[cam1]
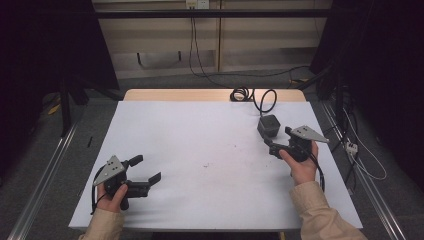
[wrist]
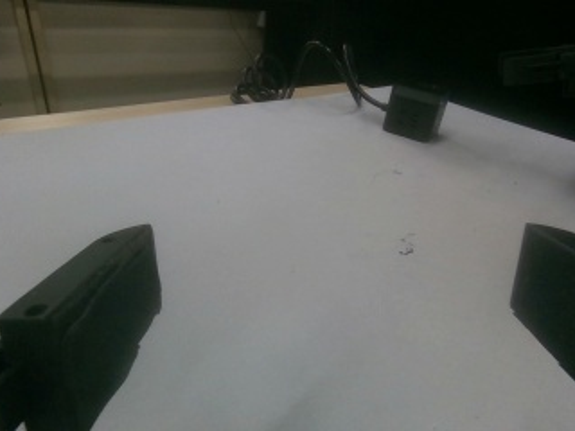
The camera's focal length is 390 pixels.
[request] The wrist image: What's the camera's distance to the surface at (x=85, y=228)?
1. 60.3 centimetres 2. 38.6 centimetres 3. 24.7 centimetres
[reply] 3
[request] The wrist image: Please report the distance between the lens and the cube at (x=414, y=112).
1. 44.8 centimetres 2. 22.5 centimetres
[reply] 1
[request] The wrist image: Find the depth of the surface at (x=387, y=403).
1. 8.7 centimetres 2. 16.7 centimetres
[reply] 2
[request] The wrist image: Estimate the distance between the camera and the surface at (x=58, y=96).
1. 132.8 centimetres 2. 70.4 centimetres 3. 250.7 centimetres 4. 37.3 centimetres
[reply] 1
